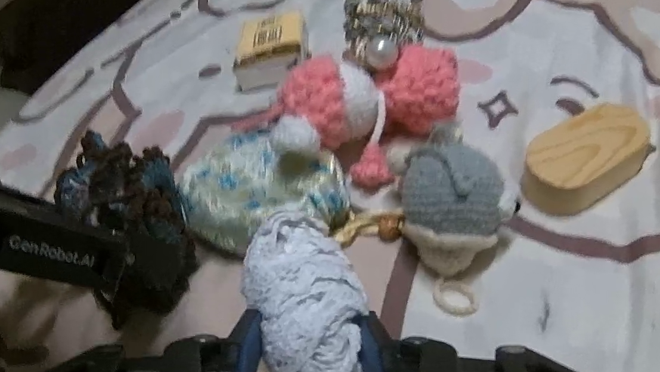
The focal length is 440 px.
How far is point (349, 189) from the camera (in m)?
0.250
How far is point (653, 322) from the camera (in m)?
0.158
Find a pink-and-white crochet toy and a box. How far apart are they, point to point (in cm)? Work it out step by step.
Pink-and-white crochet toy: at (328, 102), depth ≈ 22.9 cm
Box: at (272, 45), depth ≈ 32.3 cm
Difference across the image ≈ 8.0 cm
Depth difference = 32.3 − 22.9 = 9.4 cm
Straight-line distance = √(difference across the image² + depth difference²) = √(8.0² + 9.4²) = 12.3 cm
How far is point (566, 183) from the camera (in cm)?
20.0
